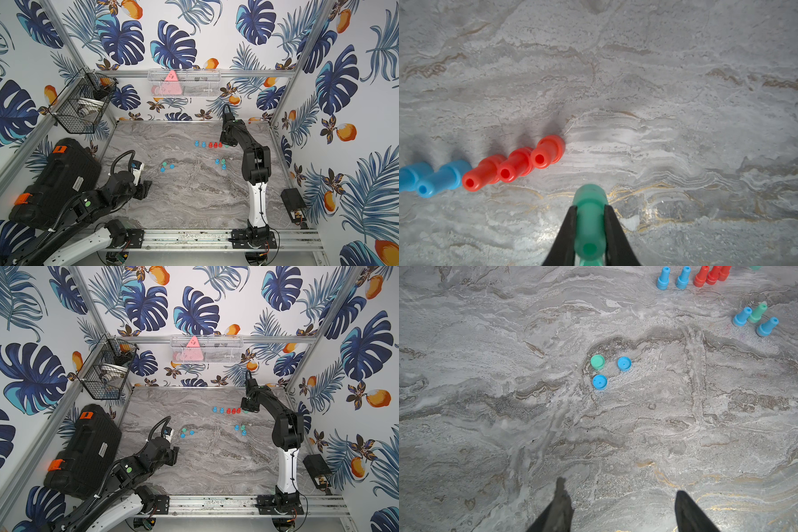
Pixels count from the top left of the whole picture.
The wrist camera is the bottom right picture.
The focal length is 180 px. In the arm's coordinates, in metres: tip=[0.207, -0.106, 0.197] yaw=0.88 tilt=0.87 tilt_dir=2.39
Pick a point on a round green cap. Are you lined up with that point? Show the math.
Round green cap: at (598, 361)
Going straight down, the gripper lands at: (614, 488)
Error right in the picture ≈ -0.033 m
Error up in the picture ≈ 0.203 m
Picture right, in the arm's axes = (cos(yaw), sin(yaw)) = (cos(0.88), sin(0.88)) = (0.637, 0.771)
Picture up, in the arm's axes = (-sin(yaw), cos(yaw)) = (-0.771, 0.637)
Move = error right × picture right + error up × picture up = -0.033 × (0.637, 0.771) + 0.203 × (-0.771, 0.637) = (-0.178, 0.104) m
Goal = tip + move = (0.207, -0.106) + (-0.178, 0.104) = (0.029, -0.002) m
Length of the move = √((-0.178)² + 0.104²) = 0.206 m
Lined up (within 0.02 m)? 0.206 ≥ 0.02, so no
